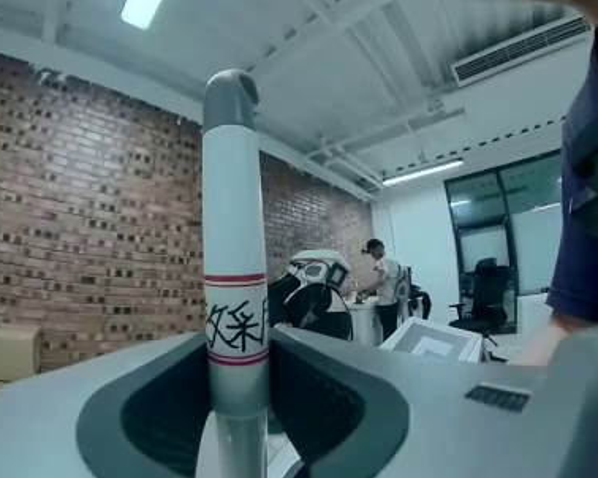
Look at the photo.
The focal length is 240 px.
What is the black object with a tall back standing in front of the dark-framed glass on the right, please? An office chair
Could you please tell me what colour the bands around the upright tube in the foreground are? The bands around the tube are red.
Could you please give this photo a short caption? Workroom with a person in the background
If you measured straight from the brick wall at pixel (54, 236) to the spot at (418, 59) with a ruler, what would you get? Answer in meters. 3.07 m
